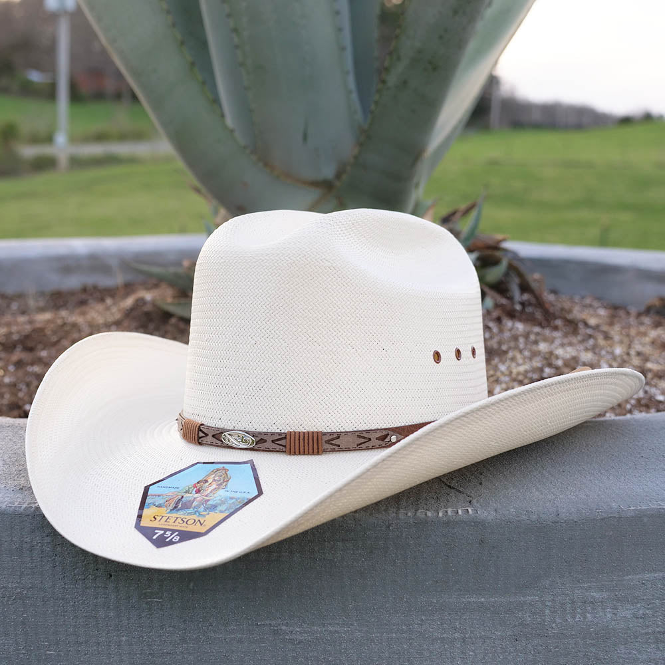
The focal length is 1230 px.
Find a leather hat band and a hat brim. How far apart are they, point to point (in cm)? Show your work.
Leather hat band: at (293, 439), depth: about 72.6 cm
Hat brim: at (141, 449), depth: about 78.7 cm
Offset across the image: about 10.0 cm
Depth offset = 78.7 - 72.6 = 6.1 cm
Straight-line distance = sqrt(offset across the image^2 + depth offset^2) = sqrt(10.0^2 + 6.1^2) = 11.7 cm
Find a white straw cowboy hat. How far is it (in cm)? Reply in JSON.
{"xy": [286, 396], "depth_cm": 73.5}
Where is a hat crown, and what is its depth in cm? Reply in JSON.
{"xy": [332, 324], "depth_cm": 73.4}
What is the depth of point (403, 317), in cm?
74.5
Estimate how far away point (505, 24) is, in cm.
104.1
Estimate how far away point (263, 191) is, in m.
1.030
